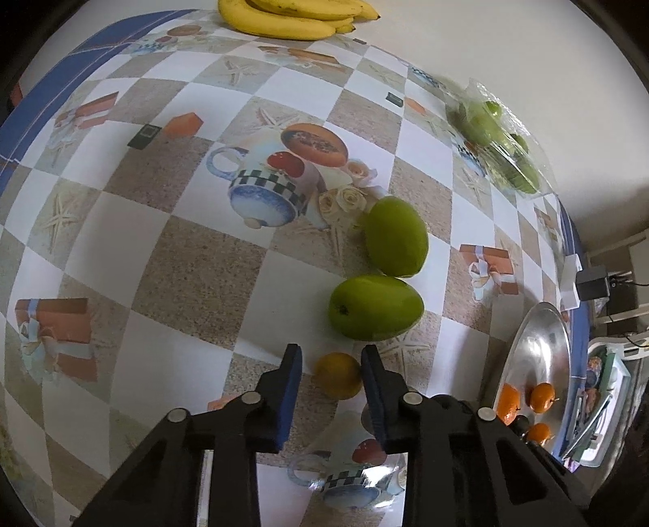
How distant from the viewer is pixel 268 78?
166mm

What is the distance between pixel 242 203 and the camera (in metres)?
0.14

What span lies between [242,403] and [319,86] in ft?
0.84

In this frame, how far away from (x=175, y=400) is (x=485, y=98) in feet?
1.61

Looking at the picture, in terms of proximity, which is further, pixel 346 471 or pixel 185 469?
pixel 346 471

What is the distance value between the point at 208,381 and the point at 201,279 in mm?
57

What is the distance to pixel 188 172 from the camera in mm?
133

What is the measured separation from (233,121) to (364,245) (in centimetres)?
13.8

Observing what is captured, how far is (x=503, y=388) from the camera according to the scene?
0.520 ft

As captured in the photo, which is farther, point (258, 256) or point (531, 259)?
point (531, 259)

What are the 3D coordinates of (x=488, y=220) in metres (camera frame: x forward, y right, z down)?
(0.221, 0.170, -0.070)

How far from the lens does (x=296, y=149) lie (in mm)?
161

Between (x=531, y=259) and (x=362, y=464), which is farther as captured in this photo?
(x=531, y=259)

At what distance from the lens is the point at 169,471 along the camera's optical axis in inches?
1.63

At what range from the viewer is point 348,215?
164 mm

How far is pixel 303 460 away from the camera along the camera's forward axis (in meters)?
0.12

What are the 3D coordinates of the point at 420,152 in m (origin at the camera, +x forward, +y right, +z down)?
(0.204, 0.088, -0.128)

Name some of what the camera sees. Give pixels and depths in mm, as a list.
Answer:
- small yellow fruit (339, 375): 120 mm
